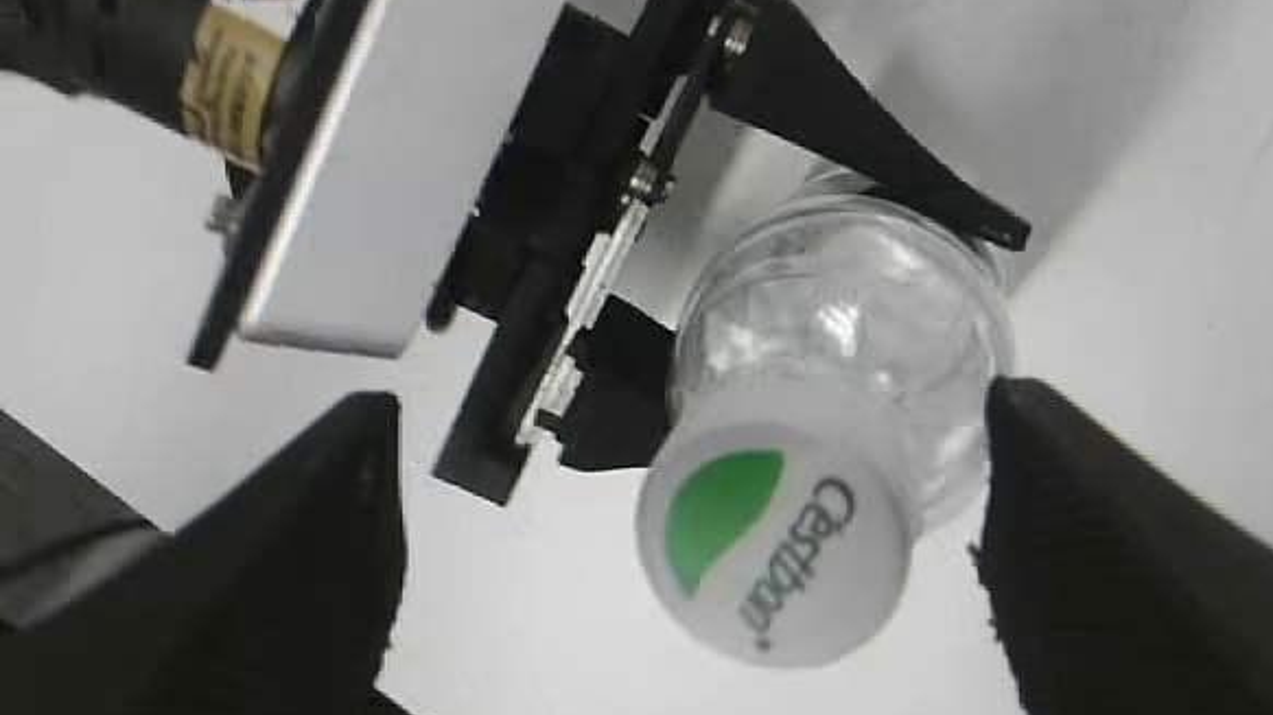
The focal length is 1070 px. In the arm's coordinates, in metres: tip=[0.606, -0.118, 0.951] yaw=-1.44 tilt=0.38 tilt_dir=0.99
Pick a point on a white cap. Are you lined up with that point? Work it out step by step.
White cap: at (771, 541)
Spot straight below the gripper: (694, 470)
Offset right in the picture ≈ 0.009 m
Offset up in the picture ≈ -0.005 m
Picture right, in the arm's axes = (cos(yaw), sin(yaw)) = (cos(-1.44), sin(-1.44)) = (0.130, -0.991)
Picture up, in the arm's axes = (-sin(yaw), cos(yaw)) = (0.991, 0.130)
Move = offset right · picture right + offset up · picture up = 0.009 · (0.130, -0.991) + (-0.005) · (0.991, 0.130) = (-0.004, -0.010) m
New position = tip + move = (0.606, -0.118) + (-0.004, -0.010) = (0.602, -0.128) m
Distance to move = √((-0.004)² + (-0.010)²) = 0.011 m
Lined up (within 0.02 m)? 0.011 < 0.02, so yes
